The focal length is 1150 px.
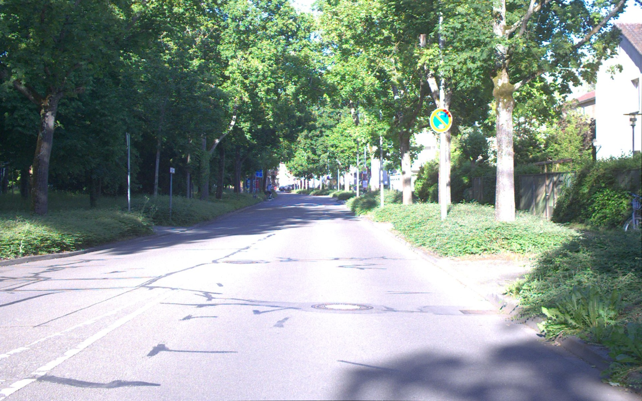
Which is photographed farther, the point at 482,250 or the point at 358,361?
the point at 482,250

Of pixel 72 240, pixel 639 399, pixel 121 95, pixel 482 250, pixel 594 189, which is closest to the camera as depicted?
pixel 639 399

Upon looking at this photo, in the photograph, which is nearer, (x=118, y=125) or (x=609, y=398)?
(x=609, y=398)

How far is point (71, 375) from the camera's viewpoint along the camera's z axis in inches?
353

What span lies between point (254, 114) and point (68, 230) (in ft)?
137

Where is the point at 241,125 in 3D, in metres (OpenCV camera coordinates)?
(-4.61, -4.23, 68.35)

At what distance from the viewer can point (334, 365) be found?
977cm

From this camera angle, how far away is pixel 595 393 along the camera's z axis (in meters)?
8.57

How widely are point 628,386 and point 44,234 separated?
19042 mm

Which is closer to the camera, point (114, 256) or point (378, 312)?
point (378, 312)

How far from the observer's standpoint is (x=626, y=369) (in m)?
9.01

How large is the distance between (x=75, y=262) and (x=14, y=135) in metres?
27.8

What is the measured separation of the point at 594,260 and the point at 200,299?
16.4ft

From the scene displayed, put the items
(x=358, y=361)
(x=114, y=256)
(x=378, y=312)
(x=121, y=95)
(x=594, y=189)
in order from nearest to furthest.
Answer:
(x=358, y=361) < (x=378, y=312) < (x=114, y=256) < (x=594, y=189) < (x=121, y=95)

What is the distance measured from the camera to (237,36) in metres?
66.3

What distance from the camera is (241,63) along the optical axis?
66431 mm

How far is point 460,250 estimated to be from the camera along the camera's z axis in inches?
902

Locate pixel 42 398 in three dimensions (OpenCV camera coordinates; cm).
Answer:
(-191, 139, 792)

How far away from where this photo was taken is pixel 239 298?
49.6 ft

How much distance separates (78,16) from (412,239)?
1091 cm

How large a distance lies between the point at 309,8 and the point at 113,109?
2821 cm

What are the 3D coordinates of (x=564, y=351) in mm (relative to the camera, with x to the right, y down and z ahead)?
(2349, 1468, 10952)

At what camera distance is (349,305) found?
14.5 m
